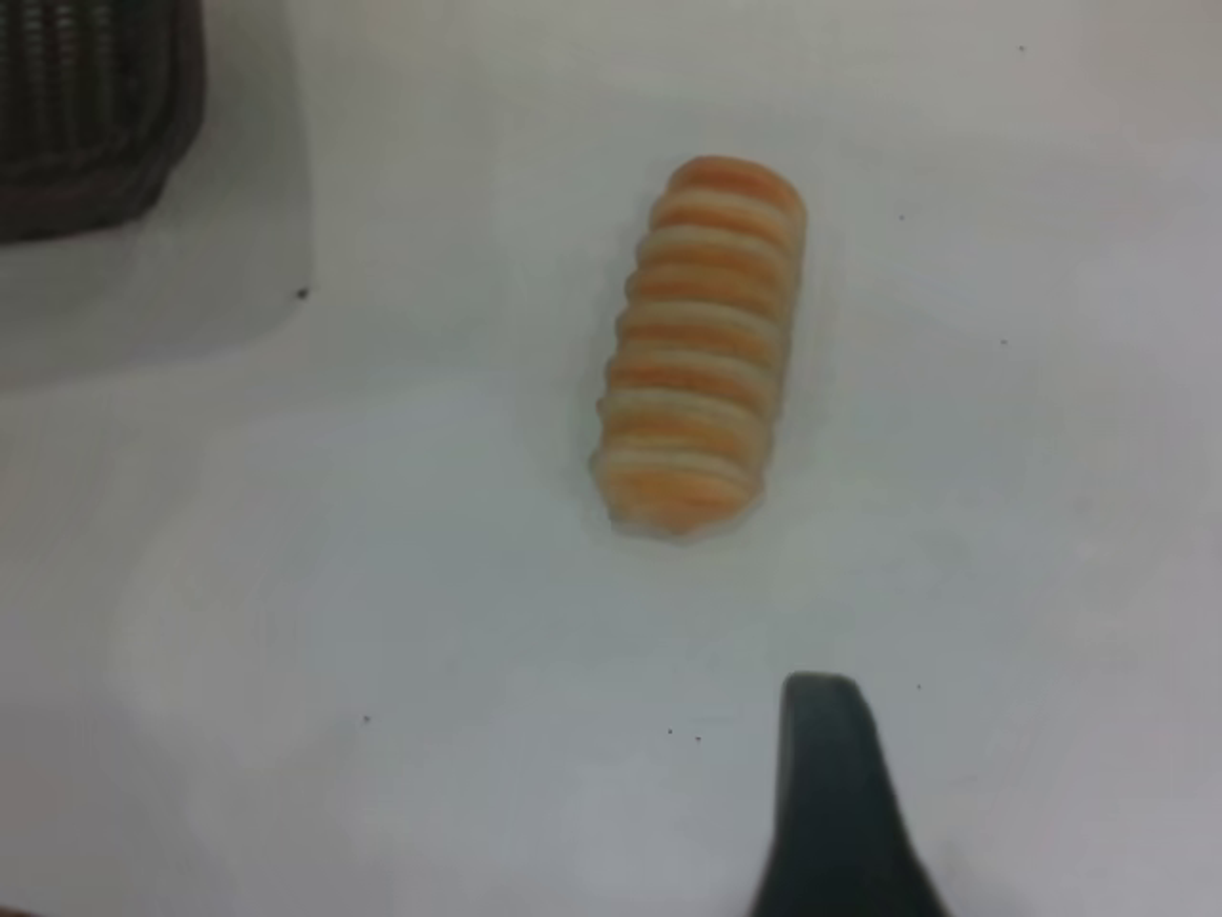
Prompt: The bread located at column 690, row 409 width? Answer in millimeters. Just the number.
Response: 62

